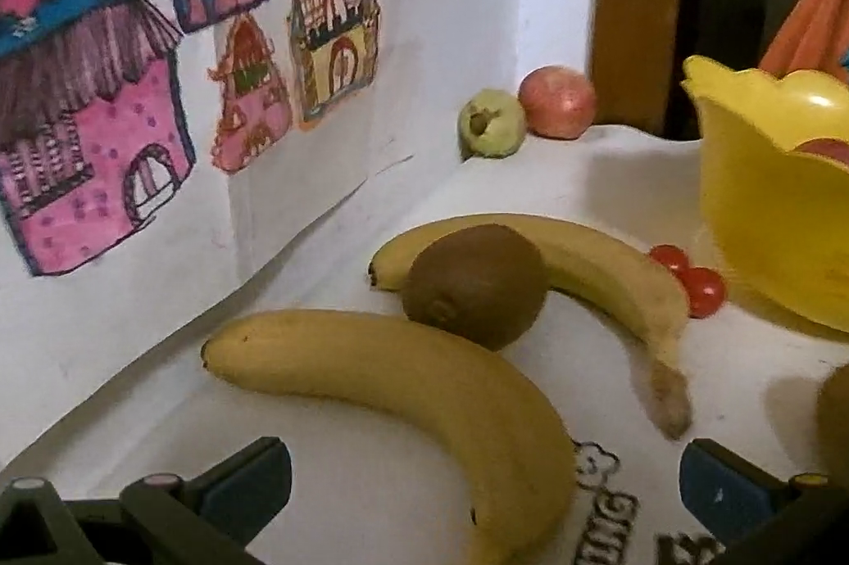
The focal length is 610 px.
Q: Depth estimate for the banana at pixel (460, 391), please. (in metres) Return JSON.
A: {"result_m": 0.197}
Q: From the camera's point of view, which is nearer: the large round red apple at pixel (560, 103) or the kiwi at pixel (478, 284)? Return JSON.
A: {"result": "kiwi"}
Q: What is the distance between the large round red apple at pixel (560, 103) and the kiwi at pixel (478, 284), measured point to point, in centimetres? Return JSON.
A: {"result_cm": 29.5}
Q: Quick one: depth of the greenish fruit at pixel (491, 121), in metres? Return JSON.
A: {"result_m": 0.434}
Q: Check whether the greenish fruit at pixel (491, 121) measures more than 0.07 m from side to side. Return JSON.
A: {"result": false}
